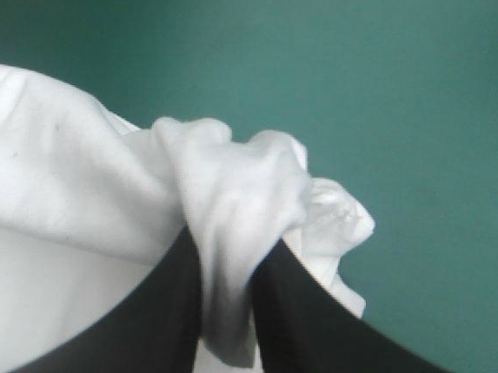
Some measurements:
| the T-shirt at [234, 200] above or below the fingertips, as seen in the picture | above |
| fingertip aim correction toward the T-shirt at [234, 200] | right 0.0 inches / up 0.9 inches |
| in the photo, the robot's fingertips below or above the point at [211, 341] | above |
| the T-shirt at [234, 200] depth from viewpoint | 4.2 inches |
